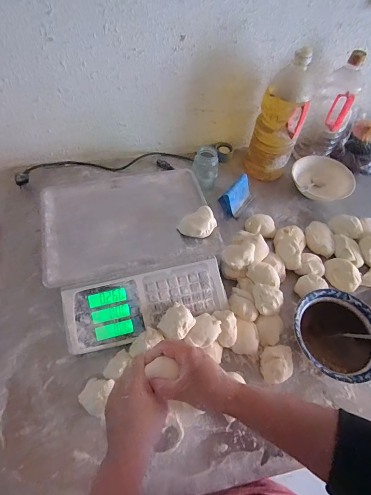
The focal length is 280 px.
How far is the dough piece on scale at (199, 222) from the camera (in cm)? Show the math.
Edges: (179, 233), (213, 213)
Actual size ≈ 7.9 cm
Size in the image = √((213 - 179)² + (233 - 213)²) = 39 px
Depth = focal length · actual size / size in the image = 280 · 7.9 / 39 = 56.7 cm
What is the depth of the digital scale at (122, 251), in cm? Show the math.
Edges: (42, 274), (222, 246)
Actual size ≈ 39.2 cm
Size in the image = √((222 - 42)² + (274 - 246)²) = 182 px
Depth = focal length · actual size / size in the image = 280 · 39.2 / 182 = 60.3 cm
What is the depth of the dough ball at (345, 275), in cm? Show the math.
Edges: (324, 275), (361, 275)
Actual size ≈ 8.5 cm
Size in the image = 361 - 324 = 37 px
Depth = focal length · actual size / size in the image = 280 · 8.5 / 37 = 64.3 cm
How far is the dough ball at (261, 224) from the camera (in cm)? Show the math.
Edges: (244, 226), (275, 226)
Actual size ≈ 7.9 cm
Size in the image = 275 - 244 = 31 px
Depth = focal length · actual size / size in the image = 280 · 7.9 / 31 = 71.4 cm
